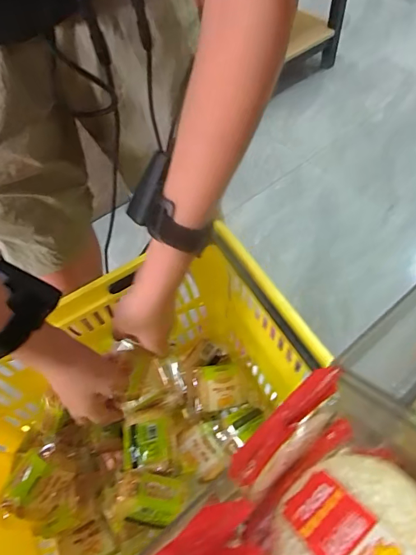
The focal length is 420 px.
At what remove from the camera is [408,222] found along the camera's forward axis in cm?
115.9

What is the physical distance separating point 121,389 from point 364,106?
1435mm

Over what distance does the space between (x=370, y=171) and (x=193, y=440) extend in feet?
3.51

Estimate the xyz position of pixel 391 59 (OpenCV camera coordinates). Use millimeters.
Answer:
(765, -913, 1750)

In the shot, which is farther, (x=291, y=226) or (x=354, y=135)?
(x=354, y=135)

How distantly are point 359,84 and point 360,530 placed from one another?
5.692 feet

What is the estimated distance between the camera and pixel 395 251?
1.10m

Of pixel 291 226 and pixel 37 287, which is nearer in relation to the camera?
pixel 37 287

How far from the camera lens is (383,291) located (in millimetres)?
1061

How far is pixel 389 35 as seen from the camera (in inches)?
71.46

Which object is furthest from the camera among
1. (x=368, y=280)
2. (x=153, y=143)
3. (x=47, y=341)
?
(x=368, y=280)

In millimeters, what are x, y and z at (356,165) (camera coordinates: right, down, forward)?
(466, -351, 1316)

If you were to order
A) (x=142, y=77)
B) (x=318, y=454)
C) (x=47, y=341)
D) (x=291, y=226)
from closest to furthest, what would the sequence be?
(x=318, y=454) < (x=47, y=341) < (x=142, y=77) < (x=291, y=226)

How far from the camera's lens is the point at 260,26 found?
24.6 centimetres

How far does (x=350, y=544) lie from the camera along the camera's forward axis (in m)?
0.18

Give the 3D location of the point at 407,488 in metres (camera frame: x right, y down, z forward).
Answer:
(0.090, 0.095, 0.189)

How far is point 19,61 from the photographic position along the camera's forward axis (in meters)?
0.41

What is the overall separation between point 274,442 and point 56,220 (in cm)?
36.9

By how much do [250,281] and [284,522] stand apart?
289 mm

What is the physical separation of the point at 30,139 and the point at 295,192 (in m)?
0.97

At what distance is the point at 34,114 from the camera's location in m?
0.42

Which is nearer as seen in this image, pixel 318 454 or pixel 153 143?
pixel 318 454

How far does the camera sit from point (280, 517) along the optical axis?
214mm
